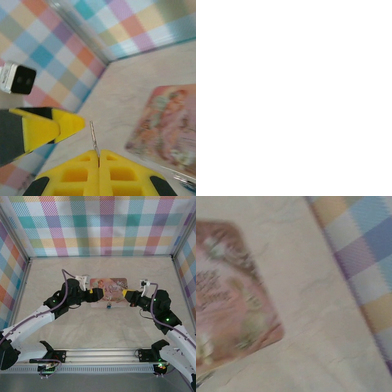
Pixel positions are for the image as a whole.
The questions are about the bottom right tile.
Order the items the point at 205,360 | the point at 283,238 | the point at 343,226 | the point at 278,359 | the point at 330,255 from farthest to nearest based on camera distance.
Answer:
the point at 343,226
the point at 330,255
the point at 283,238
the point at 278,359
the point at 205,360

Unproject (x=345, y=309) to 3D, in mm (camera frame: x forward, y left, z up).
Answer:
(634, -130, -40)

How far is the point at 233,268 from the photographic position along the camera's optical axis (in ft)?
1.038

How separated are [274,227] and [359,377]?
386 millimetres

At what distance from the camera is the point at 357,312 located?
67.0 centimetres

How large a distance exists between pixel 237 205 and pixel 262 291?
0.868ft

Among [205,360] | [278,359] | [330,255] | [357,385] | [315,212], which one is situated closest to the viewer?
[205,360]

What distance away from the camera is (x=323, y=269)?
2.115 feet

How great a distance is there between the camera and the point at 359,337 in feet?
2.036

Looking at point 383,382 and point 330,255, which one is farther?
point 330,255

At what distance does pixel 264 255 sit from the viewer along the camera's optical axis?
1.668 ft

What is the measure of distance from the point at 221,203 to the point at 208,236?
0.207 meters

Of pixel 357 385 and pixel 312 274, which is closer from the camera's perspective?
pixel 357 385

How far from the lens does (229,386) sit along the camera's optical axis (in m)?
0.334

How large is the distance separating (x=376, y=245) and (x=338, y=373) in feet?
1.229

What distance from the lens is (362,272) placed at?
0.732 m

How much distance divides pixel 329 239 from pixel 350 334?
1.066ft

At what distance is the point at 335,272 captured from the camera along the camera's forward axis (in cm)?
68.3

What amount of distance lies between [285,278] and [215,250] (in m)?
0.228

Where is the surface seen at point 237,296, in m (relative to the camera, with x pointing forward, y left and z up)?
(0.303, 0.069, -0.003)

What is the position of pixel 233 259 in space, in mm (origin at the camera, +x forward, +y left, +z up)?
(323, 79, 44)

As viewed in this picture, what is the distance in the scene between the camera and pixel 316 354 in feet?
1.595

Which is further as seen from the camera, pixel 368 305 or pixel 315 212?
pixel 315 212
